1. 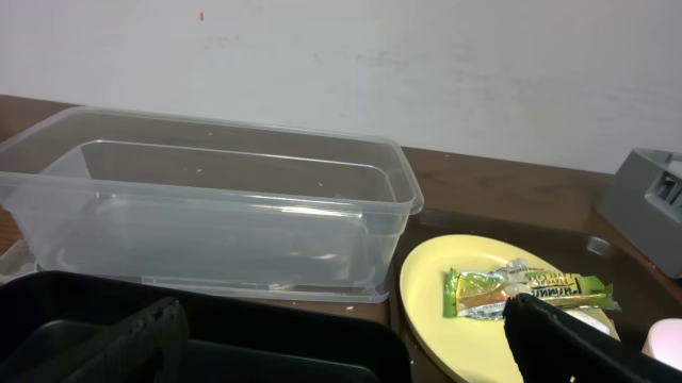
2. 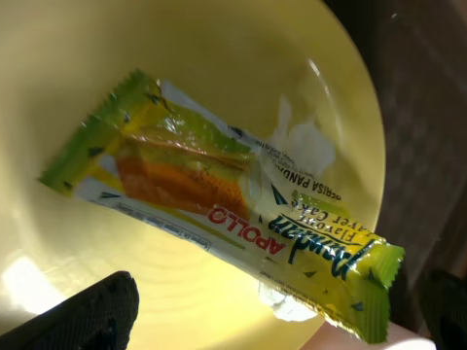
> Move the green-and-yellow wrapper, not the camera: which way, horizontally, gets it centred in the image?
right
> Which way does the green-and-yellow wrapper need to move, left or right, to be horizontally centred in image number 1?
left
